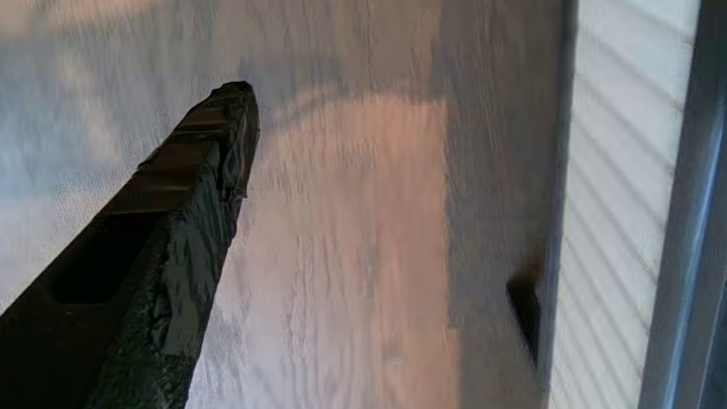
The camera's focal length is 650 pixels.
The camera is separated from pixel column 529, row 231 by 466 mm.
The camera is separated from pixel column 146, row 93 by 410 mm.
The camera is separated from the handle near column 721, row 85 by 142 mm.
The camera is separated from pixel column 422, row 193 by 448 mm.
